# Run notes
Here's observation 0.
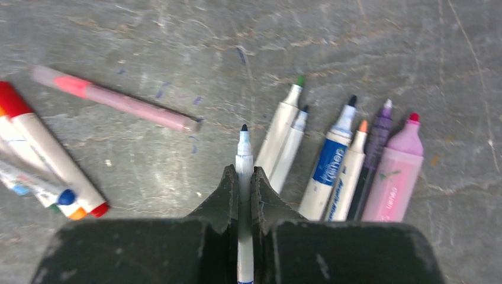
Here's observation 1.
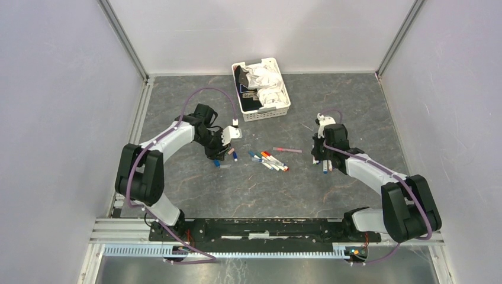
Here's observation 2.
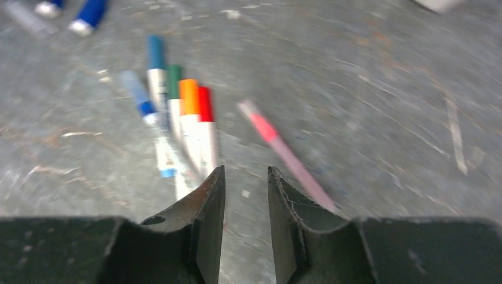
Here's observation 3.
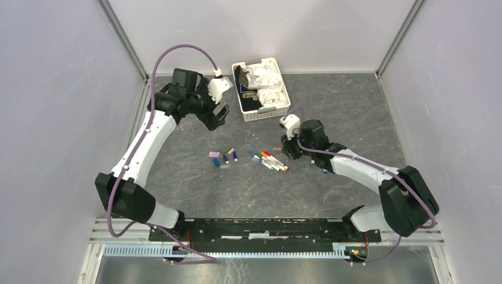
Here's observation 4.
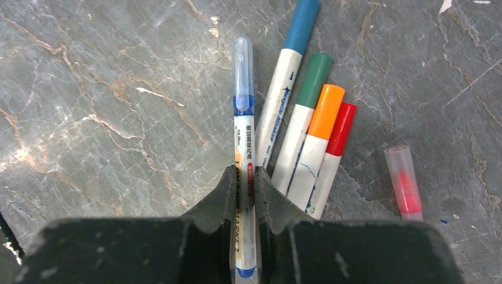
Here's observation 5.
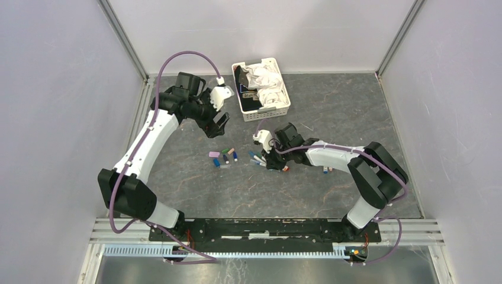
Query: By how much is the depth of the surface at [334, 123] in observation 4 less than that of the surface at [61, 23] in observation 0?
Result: 35 mm
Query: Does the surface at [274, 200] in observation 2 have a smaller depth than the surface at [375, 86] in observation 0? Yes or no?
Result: Yes
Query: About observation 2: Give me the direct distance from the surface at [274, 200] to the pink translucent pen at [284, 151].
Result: 111 mm
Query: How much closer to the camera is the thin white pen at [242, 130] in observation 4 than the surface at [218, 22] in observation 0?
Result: 28 mm
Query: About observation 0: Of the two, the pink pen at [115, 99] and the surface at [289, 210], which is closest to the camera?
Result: The surface at [289, 210]
